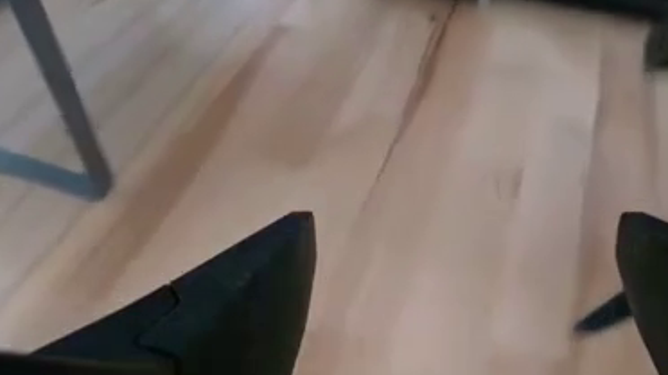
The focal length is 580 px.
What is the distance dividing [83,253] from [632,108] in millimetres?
389

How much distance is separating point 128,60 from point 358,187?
0.229 metres

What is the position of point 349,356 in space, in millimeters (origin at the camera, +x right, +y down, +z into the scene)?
(9, 86, 307)

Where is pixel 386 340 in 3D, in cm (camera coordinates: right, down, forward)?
(2.9, 8.0, 31.1)

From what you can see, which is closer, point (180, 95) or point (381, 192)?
point (381, 192)

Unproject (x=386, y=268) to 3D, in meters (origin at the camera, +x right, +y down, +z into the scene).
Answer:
(0.032, 0.046, 0.340)

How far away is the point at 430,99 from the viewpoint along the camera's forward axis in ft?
1.433

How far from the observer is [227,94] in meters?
0.449

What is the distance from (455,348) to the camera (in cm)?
30.5

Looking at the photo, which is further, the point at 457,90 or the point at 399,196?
the point at 457,90

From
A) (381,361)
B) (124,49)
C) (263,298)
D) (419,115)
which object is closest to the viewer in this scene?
(263,298)

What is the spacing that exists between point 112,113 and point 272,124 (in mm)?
115

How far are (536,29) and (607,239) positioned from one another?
0.230 meters

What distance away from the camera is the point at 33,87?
0.464 metres

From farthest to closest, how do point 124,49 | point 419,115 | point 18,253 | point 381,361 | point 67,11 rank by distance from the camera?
point 67,11 > point 124,49 > point 419,115 > point 18,253 > point 381,361

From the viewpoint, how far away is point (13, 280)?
0.350 m

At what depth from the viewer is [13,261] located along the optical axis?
359 mm

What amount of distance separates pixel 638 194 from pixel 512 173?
0.277ft

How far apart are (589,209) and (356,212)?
0.150m

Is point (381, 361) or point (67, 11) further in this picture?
point (67, 11)

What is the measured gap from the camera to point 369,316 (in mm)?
321

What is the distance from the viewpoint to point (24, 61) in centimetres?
48.6

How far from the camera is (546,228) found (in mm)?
351
